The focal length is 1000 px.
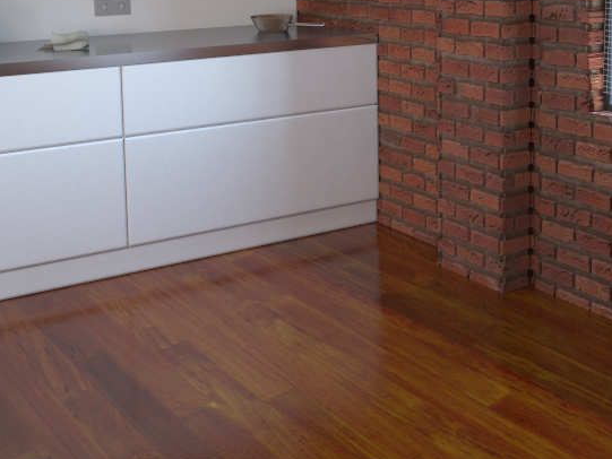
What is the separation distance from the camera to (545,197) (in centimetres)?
360

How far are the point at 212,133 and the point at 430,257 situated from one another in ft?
3.32

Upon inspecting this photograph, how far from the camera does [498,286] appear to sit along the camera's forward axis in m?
3.71

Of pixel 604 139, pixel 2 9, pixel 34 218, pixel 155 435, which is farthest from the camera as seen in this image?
pixel 2 9

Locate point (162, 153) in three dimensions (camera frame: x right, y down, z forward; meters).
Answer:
(-0.56, -0.30, 3.96)

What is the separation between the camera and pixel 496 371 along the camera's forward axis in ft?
10.1

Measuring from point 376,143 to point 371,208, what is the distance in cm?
30

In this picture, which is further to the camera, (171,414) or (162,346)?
(162,346)

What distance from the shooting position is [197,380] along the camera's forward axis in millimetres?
3120

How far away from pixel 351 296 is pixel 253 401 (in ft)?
2.76

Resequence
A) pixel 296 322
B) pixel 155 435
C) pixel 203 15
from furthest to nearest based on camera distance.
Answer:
pixel 203 15 → pixel 296 322 → pixel 155 435

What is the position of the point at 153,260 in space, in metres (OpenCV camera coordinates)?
(-0.60, 0.11, 4.08)

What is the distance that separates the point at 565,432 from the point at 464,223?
4.05 ft

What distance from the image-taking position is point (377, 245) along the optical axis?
426cm

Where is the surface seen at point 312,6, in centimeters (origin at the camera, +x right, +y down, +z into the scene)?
(3, -108, 477)

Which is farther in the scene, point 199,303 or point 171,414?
point 199,303

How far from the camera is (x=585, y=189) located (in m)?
3.40

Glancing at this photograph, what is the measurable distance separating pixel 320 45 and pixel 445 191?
85 cm

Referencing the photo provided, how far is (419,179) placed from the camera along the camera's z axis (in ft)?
13.9

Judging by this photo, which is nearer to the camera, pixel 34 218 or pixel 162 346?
pixel 162 346

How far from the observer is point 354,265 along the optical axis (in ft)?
13.3

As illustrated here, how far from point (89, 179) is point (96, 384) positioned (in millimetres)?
980

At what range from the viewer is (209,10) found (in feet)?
15.3
